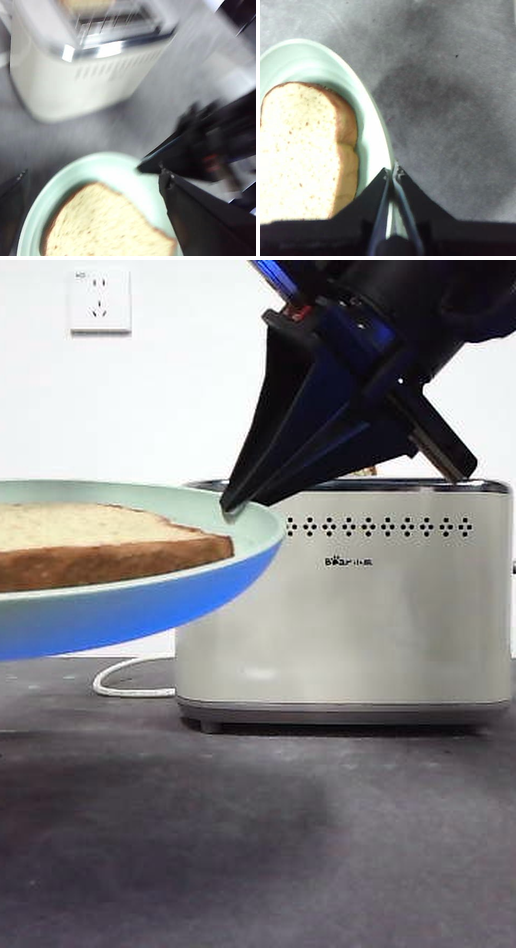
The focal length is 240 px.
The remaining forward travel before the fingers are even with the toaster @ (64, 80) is 229 millimetres.
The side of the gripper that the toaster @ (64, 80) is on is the left.
